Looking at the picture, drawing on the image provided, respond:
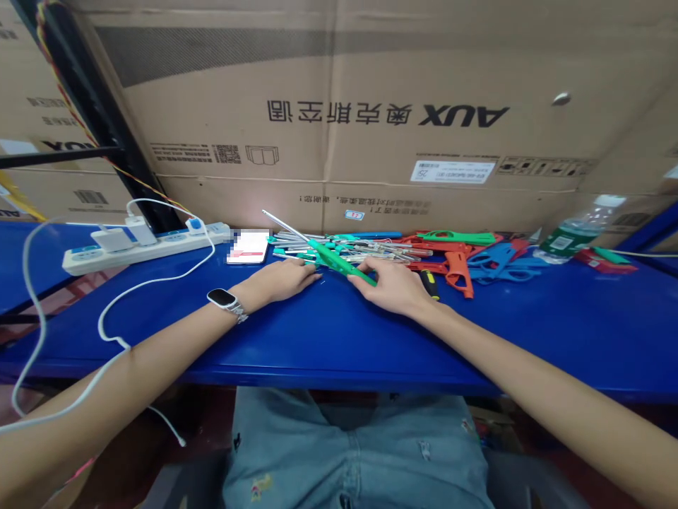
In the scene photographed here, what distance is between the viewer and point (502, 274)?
437 millimetres

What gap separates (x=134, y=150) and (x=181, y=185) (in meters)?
0.099

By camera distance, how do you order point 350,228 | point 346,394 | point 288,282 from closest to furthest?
point 288,282 → point 350,228 → point 346,394

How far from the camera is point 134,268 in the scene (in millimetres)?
427

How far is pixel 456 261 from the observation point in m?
0.455

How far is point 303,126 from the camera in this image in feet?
1.262

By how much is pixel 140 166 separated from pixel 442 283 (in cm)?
65.0

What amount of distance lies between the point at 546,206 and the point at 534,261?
0.159m

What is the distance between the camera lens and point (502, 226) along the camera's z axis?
1.846ft

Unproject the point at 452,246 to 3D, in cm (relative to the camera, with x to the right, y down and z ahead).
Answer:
(24.2, -2.2, 50.5)

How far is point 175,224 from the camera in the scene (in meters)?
0.534

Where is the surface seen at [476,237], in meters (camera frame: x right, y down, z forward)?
(0.297, -0.049, 0.512)

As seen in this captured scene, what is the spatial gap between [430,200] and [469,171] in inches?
3.66

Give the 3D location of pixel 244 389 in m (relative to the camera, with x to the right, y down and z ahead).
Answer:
(-0.188, 0.355, 0.440)

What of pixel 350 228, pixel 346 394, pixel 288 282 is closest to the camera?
pixel 288 282

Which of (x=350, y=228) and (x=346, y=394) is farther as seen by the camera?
(x=346, y=394)

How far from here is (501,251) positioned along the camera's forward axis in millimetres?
491

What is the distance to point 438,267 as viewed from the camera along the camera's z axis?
1.495ft

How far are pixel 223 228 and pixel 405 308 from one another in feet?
1.443

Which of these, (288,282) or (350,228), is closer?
(288,282)

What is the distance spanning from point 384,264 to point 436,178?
11.12 inches

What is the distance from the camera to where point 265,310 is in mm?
337
